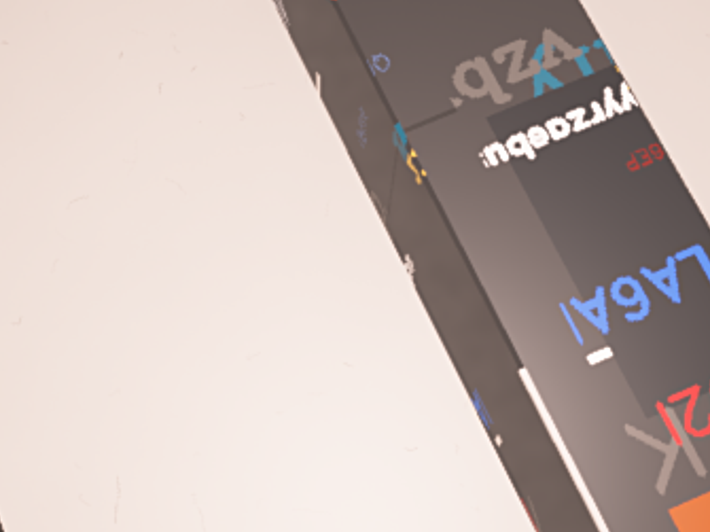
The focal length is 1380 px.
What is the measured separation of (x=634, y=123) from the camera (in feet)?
0.827

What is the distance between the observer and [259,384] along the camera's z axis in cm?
28.2

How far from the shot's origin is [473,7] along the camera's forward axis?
0.851 ft

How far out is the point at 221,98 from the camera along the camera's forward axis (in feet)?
0.998

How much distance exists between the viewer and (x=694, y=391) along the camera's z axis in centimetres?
23.5

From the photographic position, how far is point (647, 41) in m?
0.312

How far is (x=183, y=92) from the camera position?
30.5 cm

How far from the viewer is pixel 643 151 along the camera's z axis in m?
0.250

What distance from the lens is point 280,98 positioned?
0.999 feet

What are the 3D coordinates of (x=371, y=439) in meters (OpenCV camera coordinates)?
(0.003, 0.035, 0.278)
